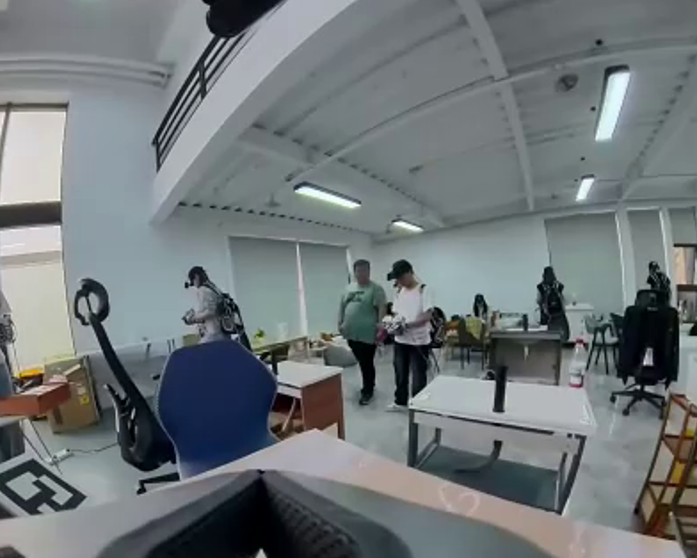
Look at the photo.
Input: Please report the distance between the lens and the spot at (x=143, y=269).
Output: around 2.80 meters
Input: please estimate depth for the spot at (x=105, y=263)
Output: around 2.42 meters
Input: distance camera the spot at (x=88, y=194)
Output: around 2.34 meters
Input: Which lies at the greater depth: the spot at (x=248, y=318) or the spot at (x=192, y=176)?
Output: the spot at (x=248, y=318)
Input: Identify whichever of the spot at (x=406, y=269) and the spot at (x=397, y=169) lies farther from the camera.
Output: the spot at (x=397, y=169)
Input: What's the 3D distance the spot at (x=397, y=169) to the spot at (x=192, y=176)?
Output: around 2.50 meters
